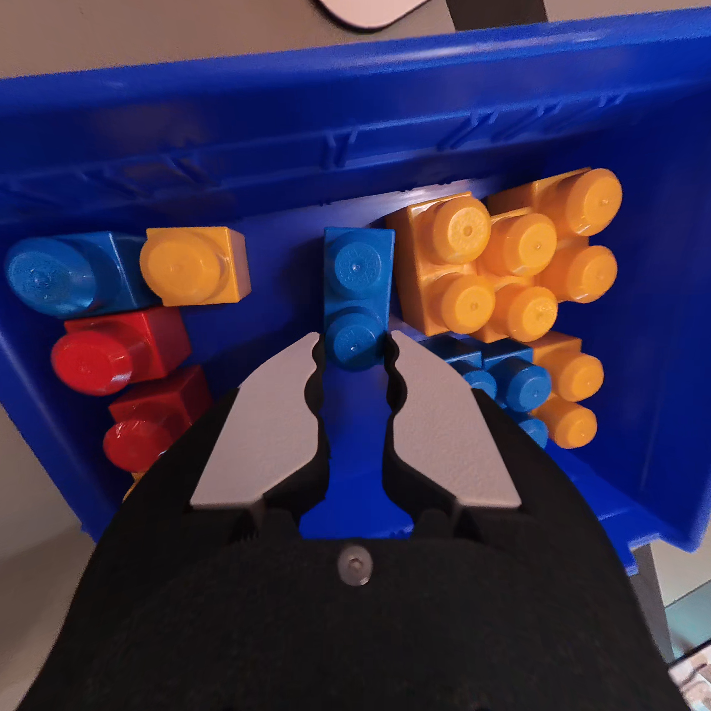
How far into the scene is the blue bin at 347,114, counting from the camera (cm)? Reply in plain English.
The range from the camera to the blue bin at 347,114 is 8.0 centimetres.
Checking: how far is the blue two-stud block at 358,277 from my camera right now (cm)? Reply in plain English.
By my estimate, the blue two-stud block at 358,277 is 11.8 centimetres from the camera.
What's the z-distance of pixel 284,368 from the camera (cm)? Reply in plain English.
Pixel 284,368 appears at a camera distance of 10.3 centimetres.
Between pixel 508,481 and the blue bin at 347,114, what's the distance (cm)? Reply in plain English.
The direct distance between pixel 508,481 and the blue bin at 347,114 works out to 10.1 centimetres.
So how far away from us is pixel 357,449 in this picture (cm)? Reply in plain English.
The camera sees pixel 357,449 at a depth of 21.6 centimetres.
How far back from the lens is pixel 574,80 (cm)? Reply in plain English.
The depth of pixel 574,80 is 8.5 centimetres.
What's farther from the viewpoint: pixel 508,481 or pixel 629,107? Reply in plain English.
Ranking pixel 508,481 and pixel 629,107 by depth, the farther comes out as pixel 629,107.
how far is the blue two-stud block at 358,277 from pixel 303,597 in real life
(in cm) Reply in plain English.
The actual distance between pixel 303,597 and the blue two-stud block at 358,277 is close to 9.9 centimetres.
